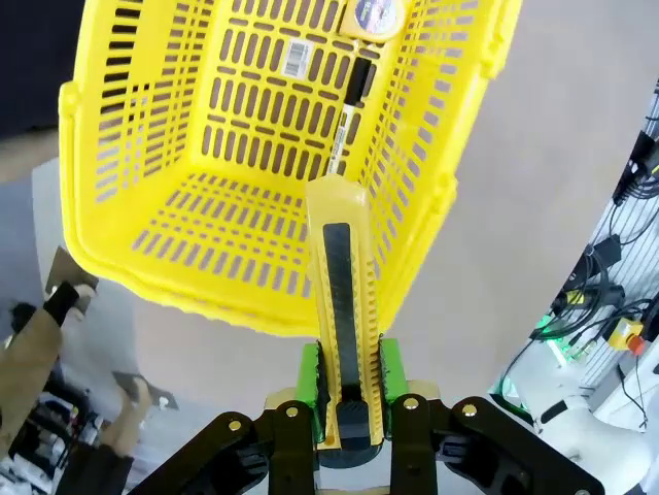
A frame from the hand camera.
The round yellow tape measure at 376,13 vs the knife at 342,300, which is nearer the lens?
Closer: the knife

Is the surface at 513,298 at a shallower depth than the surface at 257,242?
No.

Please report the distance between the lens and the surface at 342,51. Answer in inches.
13.2 inches from the camera.

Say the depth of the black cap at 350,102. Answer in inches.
It's 13.9 inches away.

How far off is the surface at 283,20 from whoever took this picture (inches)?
About 12.7 inches.

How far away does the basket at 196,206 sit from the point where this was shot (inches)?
Close to 13.3 inches.

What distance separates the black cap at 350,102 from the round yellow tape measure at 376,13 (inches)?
The distance is about 3.7 inches.

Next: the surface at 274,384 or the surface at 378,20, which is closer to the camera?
Pretty sure it's the surface at 378,20.

